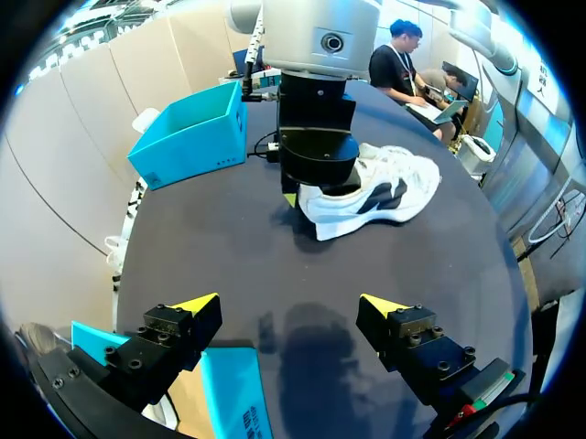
Question: If you stretched a string from the shoe near (375, 187) straight to the spot at (403, 191), how long would it be?
Answer: Roughly 6 cm

Question: which is nearer, the spot at (285, 200) or the shoe near (375, 187)
Answer: The shoe near (375, 187)

Question: Which object, the spot at (417, 228) or the spot at (266, 309), has more distance to the camera?
Answer: The spot at (417, 228)

Question: Which is nearer to us in this shot, the spot at (234, 251) or the spot at (403, 191)?
Answer: The spot at (403, 191)

